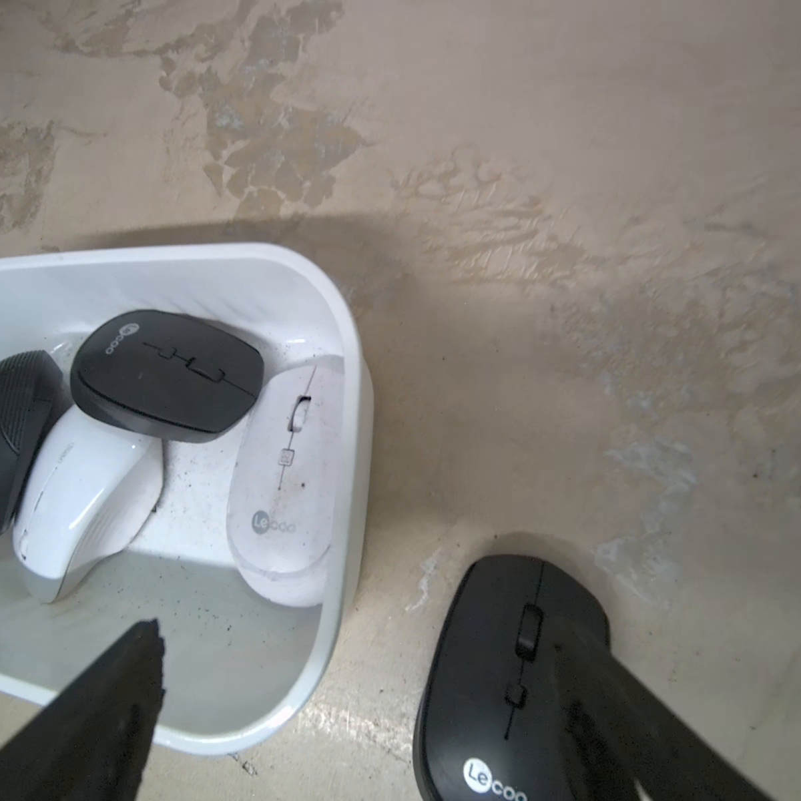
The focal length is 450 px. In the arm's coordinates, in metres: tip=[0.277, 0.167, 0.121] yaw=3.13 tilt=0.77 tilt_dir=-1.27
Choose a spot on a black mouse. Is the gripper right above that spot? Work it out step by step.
Black mouse: at (498, 686)
Where the gripper would land: (429, 587)
Error right in the image: about 0.026 m
Error up in the image: about -0.027 m
Image right, in the arm's axes = (cos(yaw), sin(yaw)) = (cos(3.13), sin(3.13)) = (-1.000, 0.012)
Image up, in the arm's axes = (-sin(yaw), cos(yaw)) = (-0.012, -1.000)
Move = error right * image right + error up * image up = 0.026 * (-1.000, 0.012) + (-0.027) * (-0.012, -1.000) = (-0.026, 0.027) m
Target = tip + move = (0.277, 0.167) + (-0.026, 0.027) = (0.251, 0.194) m
Distance to move = sqrt((-0.026)^2 + 0.027^2) = 0.037 m
Lined up (within 0.02 m)? 0.037 >= 0.02, so no
